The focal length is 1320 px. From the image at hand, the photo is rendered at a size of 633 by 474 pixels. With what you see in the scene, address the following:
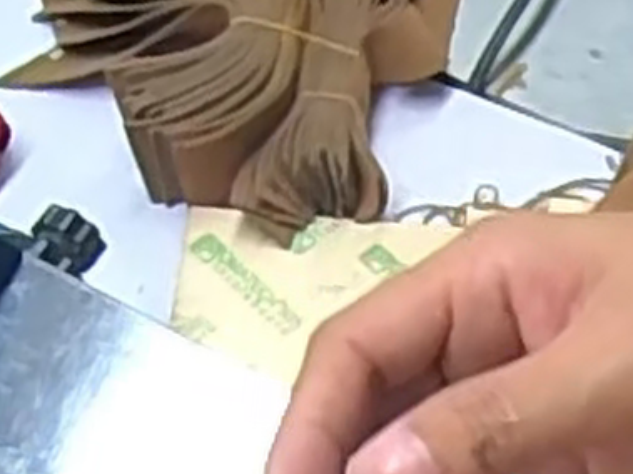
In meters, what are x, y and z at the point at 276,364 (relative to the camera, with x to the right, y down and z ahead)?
(-0.019, 0.061, 0.633)

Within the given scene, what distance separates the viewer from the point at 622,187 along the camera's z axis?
0.679 m

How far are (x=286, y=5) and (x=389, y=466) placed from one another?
49.0 cm

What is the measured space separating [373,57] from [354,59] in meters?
0.021

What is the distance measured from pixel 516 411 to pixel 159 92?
1.476 feet

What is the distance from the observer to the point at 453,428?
0.245m

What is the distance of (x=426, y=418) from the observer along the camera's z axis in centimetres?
24.9

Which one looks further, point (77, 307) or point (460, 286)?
point (77, 307)

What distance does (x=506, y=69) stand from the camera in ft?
2.496

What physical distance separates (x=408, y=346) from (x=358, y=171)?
0.419 m

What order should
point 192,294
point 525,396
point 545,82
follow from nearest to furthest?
point 525,396 < point 192,294 < point 545,82

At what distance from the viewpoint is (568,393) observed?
24.2 cm

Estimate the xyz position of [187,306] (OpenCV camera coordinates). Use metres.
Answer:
(-0.063, 0.034, 0.652)

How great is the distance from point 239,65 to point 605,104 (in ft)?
0.699

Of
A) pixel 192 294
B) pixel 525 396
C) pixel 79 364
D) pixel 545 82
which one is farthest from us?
pixel 545 82

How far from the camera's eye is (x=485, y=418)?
0.244 metres

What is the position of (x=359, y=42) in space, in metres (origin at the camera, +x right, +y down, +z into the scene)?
(0.023, -0.101, 0.699)

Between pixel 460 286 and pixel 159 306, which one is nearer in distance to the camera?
pixel 460 286

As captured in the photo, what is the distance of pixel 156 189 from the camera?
2.274ft

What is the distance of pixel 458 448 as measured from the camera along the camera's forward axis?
9.58 inches

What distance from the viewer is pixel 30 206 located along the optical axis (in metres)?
0.699

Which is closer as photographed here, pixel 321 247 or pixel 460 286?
pixel 460 286
